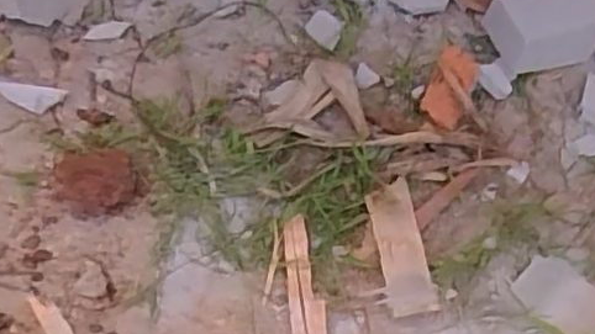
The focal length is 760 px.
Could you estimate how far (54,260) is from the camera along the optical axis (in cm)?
67.2

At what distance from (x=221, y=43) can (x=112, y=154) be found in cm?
17.7

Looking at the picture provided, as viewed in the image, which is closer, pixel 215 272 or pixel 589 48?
pixel 215 272

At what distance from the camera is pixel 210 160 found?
732mm

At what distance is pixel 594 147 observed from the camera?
2.512ft

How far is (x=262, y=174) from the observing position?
2.381 ft

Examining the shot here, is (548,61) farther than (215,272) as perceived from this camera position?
Yes

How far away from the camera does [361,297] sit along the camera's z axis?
0.676 meters

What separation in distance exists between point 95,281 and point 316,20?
359 millimetres

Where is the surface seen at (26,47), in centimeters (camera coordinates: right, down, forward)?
(-27.1, -12.0, 76.9)

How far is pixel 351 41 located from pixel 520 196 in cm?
24.3

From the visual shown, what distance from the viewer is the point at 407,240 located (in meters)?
0.687

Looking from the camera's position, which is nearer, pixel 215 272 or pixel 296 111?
pixel 215 272

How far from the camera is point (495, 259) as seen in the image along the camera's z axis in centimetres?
70.2

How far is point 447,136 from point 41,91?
0.400m

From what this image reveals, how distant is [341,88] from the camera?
748 millimetres

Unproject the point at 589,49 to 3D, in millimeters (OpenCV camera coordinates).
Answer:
(307, -123, 782)

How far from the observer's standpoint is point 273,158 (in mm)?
732

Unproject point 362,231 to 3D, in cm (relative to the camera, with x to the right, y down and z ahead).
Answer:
(6.1, 5.9, 70.2)

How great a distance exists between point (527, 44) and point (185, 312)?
1.377 ft

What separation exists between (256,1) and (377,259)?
0.326m
